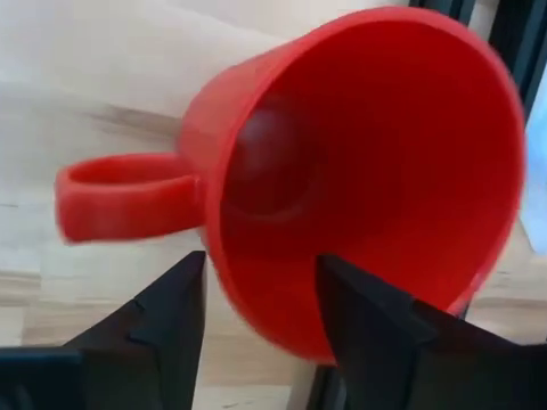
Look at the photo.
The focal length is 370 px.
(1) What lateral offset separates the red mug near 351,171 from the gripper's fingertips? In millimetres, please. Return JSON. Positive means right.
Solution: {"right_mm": 38}
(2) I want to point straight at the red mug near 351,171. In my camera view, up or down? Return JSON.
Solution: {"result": "up"}
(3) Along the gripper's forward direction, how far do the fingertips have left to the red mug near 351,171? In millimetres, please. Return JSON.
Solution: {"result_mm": 58}
